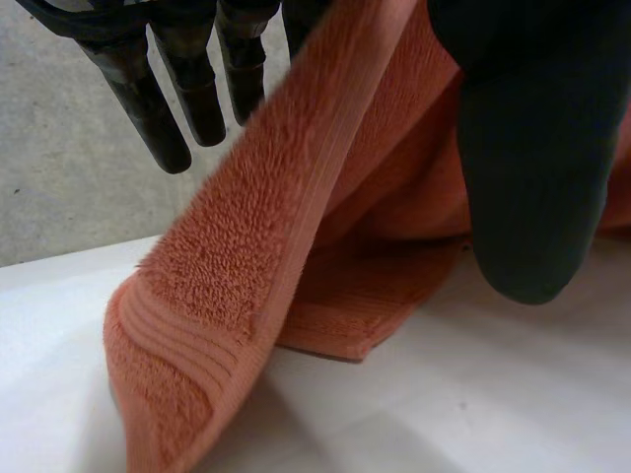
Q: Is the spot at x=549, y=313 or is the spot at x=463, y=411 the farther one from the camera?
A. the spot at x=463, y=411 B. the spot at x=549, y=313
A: B. the spot at x=549, y=313
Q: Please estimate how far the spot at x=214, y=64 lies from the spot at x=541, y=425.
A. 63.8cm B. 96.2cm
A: A. 63.8cm
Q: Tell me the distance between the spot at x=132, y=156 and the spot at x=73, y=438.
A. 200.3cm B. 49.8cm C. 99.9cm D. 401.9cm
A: B. 49.8cm
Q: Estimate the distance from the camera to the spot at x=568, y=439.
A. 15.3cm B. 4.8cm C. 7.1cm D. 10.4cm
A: A. 15.3cm
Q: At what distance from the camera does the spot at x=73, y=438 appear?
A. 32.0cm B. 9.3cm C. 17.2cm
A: C. 17.2cm
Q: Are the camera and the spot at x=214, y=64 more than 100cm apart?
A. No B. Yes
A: A. No
